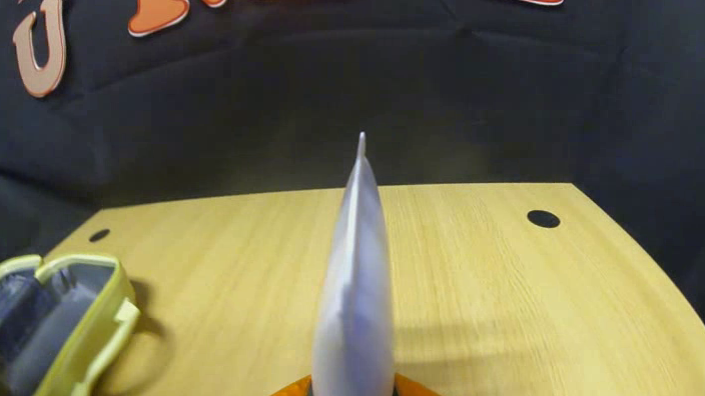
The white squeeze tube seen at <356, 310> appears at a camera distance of 0.10m.
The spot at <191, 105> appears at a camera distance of 0.48m.
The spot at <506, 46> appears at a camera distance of 0.41m.
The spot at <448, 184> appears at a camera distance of 0.57m.
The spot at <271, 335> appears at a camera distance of 0.28m.
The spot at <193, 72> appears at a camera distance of 0.44m.
